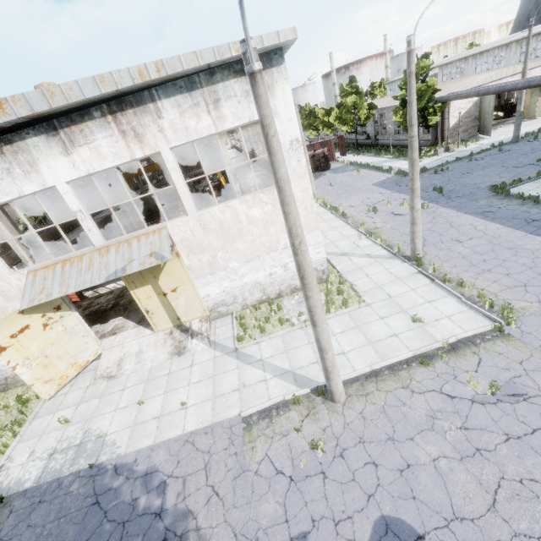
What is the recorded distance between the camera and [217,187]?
1756 inches

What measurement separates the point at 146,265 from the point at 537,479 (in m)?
12.3

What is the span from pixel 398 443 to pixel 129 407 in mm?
9432

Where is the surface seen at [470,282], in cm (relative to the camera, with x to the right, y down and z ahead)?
(818, 50, 1107)

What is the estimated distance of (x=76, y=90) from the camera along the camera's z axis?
8.55 m

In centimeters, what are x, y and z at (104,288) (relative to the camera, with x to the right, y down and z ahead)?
(-1293, 142, 2106)

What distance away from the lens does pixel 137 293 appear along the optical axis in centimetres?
1255

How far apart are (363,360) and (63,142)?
13.0 metres

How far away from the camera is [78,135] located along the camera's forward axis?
958cm

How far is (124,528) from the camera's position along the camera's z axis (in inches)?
275

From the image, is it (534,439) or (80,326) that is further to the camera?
(80,326)

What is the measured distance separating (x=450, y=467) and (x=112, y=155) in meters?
13.8

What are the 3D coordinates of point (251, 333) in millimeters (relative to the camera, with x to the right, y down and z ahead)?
(-842, 2788, 11977)

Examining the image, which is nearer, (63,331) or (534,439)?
(534,439)

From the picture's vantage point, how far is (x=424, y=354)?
29.0ft

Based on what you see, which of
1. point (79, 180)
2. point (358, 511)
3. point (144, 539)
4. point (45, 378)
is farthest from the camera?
point (79, 180)

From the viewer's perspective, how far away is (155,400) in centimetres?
1040

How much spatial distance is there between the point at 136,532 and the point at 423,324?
417 inches

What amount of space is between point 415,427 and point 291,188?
6.91m

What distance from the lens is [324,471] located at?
267 inches

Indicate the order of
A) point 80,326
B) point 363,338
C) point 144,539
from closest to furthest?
point 144,539 < point 363,338 < point 80,326

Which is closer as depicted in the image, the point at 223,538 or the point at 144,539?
the point at 223,538

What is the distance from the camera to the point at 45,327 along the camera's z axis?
11.5m
